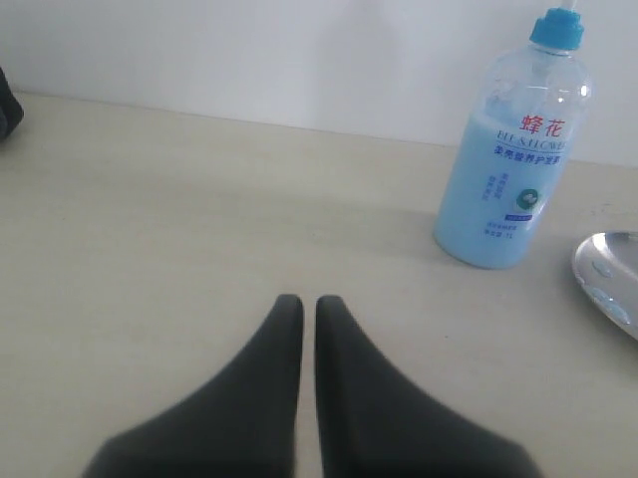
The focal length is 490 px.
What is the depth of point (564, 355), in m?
0.376
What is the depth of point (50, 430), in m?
0.277
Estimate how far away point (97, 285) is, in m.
0.378
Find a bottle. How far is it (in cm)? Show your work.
Location: (508, 169)
Edges: (471, 113), (569, 150)
Size in the image = √((569 − 471)² + (150 − 113)²) = 105 px
Real size ≈ 8.2 cm
Depth = focal length × real size ÷ size in the image = 490 × 8.2 ÷ 105 = 38.3 cm
